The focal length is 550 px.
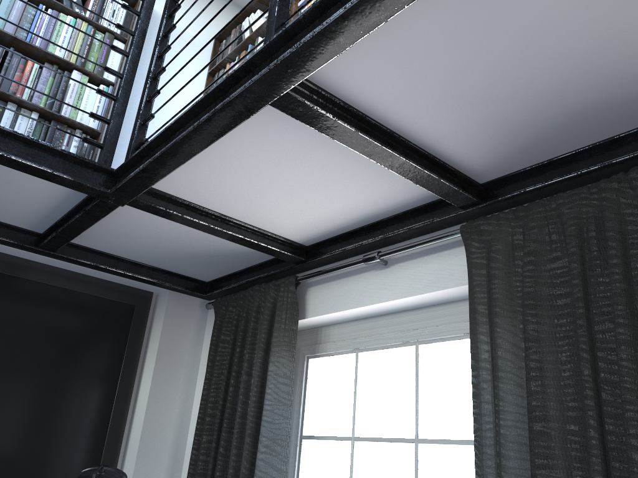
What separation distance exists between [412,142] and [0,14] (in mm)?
2043

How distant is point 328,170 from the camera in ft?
5.86

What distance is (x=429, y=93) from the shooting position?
1.39 meters

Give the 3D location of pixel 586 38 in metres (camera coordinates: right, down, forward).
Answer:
(0.57, -0.38, 1.17)

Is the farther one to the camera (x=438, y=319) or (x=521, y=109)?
(x=438, y=319)

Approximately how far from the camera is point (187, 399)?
2.87 metres

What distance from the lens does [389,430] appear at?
6.67 ft

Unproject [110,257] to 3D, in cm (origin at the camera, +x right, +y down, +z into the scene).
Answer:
(-104, 21, 275)

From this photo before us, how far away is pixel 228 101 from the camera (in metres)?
1.35

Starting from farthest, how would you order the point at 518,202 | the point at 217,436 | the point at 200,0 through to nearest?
the point at 200,0
the point at 217,436
the point at 518,202

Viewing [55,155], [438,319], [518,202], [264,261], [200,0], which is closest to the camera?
[518,202]

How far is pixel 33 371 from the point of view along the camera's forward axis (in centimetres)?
255

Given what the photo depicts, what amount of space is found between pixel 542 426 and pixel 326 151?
94cm

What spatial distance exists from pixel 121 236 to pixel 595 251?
1937 mm

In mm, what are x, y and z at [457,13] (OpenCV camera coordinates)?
(286, -421, 1140)

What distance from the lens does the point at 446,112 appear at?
4.78 feet

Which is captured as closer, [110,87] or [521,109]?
[521,109]

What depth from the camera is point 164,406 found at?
2784 mm

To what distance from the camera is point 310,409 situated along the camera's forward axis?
7.86ft

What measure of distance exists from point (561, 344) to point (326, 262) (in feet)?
3.72

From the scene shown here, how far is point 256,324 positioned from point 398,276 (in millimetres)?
774

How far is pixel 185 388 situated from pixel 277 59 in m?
2.17

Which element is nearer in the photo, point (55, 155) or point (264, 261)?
point (55, 155)
